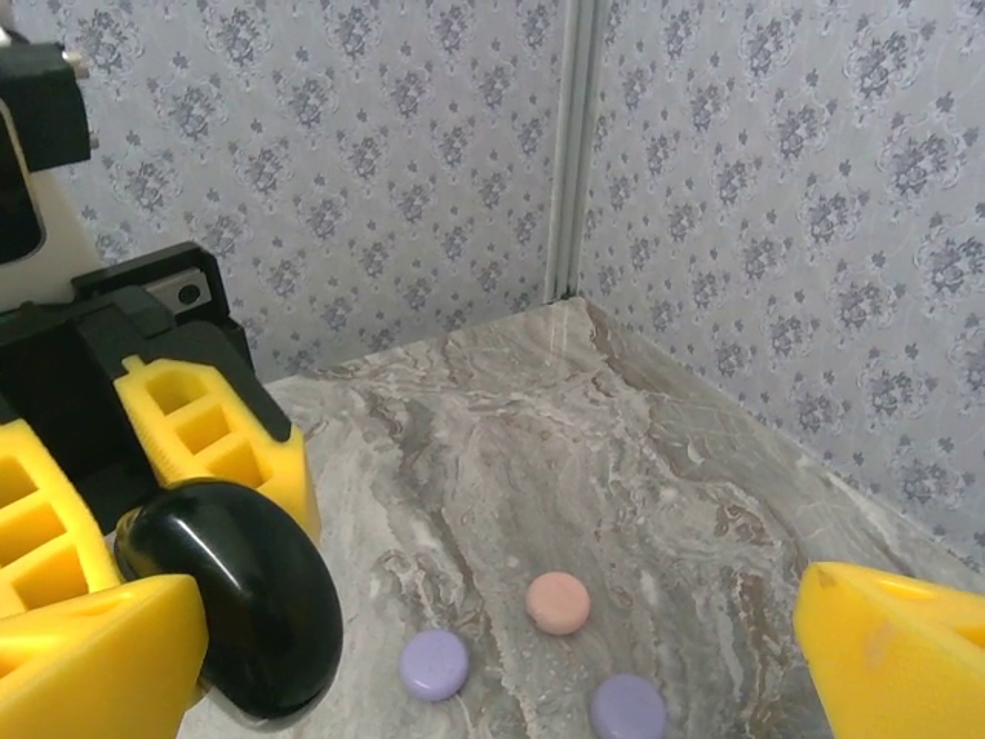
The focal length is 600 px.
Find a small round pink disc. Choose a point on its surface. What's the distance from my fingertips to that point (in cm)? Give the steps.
Where the fingertips would meet: pixel (501, 597), depth ≈ 9.3 cm
Small round pink disc: pixel (559, 604), depth ≈ 45.8 cm
Forward = object depth - fingertip depth = 45.8 - 9.3 = 36.5 cm
Right of the fingertips ≈ 4.8 cm
Down from the fingertips ≈ 14.3 cm
Total distance = √(forward² + right² + down²) = √(36.5² + 4.8² + 14.3²) = 39.5 cm
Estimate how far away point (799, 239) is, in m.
0.598
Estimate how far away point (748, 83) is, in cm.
60.2
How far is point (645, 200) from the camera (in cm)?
77.0
